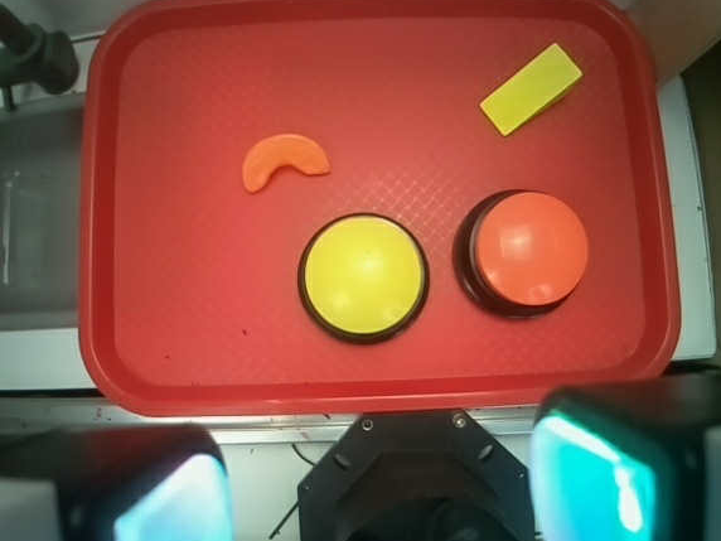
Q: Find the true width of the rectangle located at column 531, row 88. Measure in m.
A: 0.032
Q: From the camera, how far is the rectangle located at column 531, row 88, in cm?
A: 28.5
